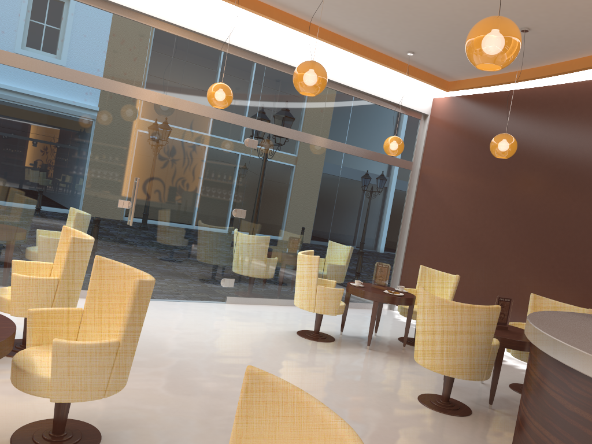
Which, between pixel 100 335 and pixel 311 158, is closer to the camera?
pixel 100 335

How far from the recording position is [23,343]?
421 centimetres

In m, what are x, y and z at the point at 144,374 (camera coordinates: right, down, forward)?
(-1.22, 1.23, 4.13)

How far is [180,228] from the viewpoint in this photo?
6785 millimetres

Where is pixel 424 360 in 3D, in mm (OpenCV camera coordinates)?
(1115, 1206, 4465)

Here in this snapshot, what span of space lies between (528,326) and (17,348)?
3.84 m

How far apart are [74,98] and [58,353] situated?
4.14 meters

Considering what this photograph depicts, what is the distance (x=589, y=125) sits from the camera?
21.5ft

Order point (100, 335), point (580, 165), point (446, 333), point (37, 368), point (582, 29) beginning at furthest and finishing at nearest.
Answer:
point (580, 165)
point (582, 29)
point (446, 333)
point (100, 335)
point (37, 368)

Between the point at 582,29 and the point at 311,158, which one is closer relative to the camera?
the point at 582,29

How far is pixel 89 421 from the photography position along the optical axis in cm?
321

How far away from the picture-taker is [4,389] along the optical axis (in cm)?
344

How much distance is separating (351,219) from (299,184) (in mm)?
1207

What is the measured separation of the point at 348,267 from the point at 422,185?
1.97 meters

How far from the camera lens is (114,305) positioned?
3222 millimetres

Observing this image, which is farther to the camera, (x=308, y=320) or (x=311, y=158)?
(x=311, y=158)

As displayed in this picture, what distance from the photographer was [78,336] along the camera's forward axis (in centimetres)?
322

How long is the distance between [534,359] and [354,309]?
5.60 m

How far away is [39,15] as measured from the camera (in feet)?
18.4

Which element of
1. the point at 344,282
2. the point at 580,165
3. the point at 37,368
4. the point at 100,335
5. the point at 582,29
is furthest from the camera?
the point at 344,282

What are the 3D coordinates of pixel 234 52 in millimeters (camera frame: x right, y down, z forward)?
(-828, -2275, 6896)

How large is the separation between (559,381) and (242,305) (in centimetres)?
519

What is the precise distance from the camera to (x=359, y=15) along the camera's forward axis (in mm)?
6349
